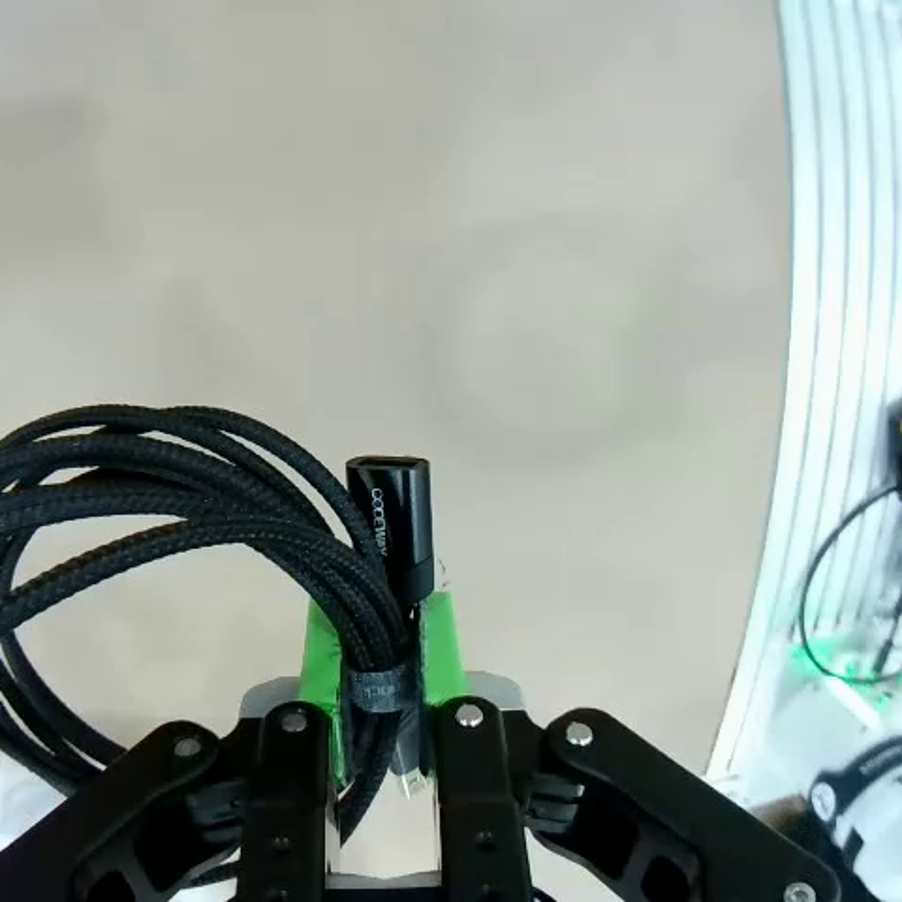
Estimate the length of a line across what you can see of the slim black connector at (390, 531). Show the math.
Real span ≈ 2.8 cm
Edge pixels: (387, 458), (393, 593)
Span in pixels = √((393 - 387)² + (593 - 458)²) = 135 px
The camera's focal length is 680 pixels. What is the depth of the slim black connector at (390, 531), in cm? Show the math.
Distance from the camera = focal length × real span / span in pixels = 680 × 2.8 / 135 = 14.1 cm
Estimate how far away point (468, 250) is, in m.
0.296
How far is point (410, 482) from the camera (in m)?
0.135
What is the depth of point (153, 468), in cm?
11.9
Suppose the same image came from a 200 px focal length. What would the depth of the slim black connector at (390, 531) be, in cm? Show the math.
Distance from the camera = focal length × real span / span in pixels = 200 × 2.8 / 135 = 4.1 cm
